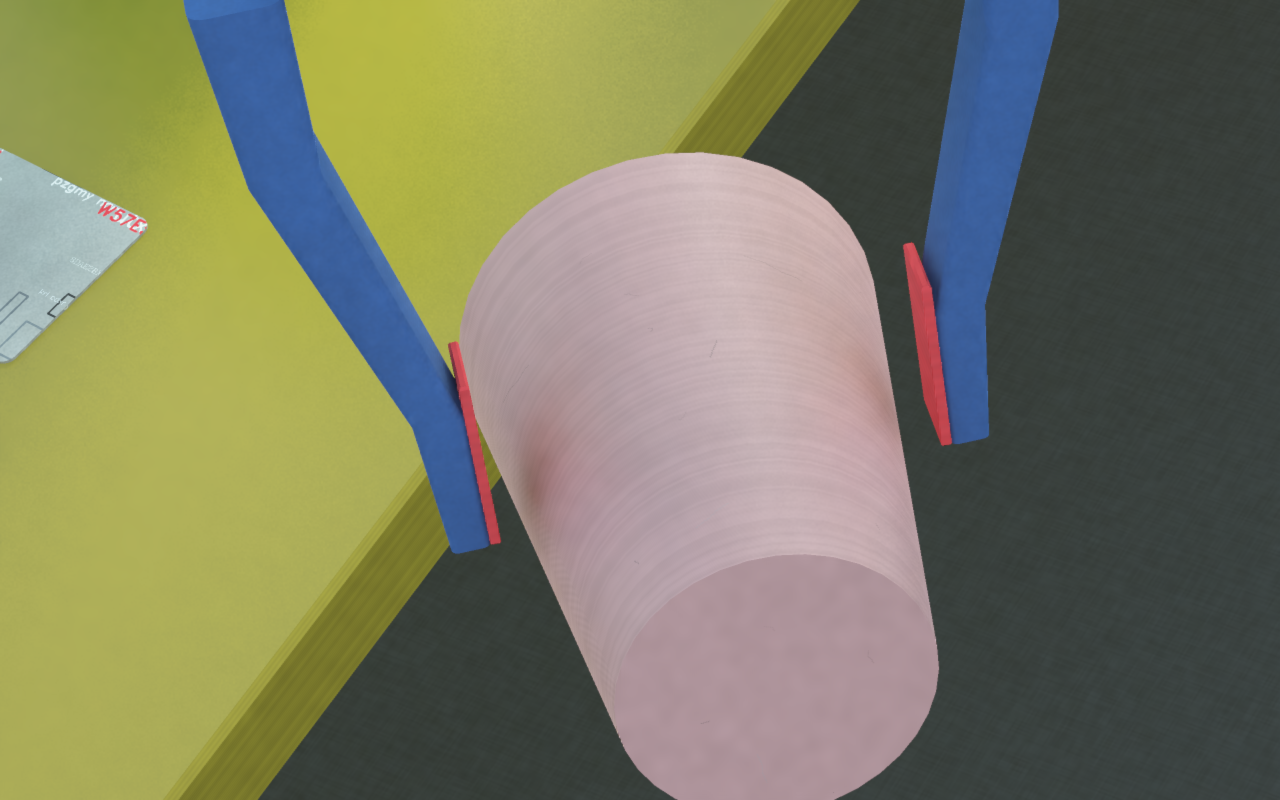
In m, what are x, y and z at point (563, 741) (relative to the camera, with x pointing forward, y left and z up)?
(1.858, 0.031, -0.139)

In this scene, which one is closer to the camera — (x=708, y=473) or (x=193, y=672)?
(x=708, y=473)

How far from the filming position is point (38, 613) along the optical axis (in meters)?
1.054

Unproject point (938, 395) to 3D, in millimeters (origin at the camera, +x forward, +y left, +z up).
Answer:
(727, -47, 1)

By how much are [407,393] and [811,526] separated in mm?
68

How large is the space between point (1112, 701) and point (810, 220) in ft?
3.571

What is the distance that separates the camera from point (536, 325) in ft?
2.444

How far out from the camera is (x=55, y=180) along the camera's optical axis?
45.16 inches

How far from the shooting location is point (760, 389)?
0.715 metres

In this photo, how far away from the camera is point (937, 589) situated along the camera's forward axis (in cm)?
187.8

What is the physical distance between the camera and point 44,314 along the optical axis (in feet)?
3.663

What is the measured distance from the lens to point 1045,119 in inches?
80.53

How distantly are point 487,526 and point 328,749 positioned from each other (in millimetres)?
1160

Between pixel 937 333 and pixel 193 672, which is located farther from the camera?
pixel 193 672

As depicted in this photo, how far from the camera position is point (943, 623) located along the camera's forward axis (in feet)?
6.121

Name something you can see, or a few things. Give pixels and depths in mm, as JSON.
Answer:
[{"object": "cup", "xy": [711, 471], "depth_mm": 701}]

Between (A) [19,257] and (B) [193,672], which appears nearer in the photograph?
(B) [193,672]

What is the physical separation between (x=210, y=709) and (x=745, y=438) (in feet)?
1.134
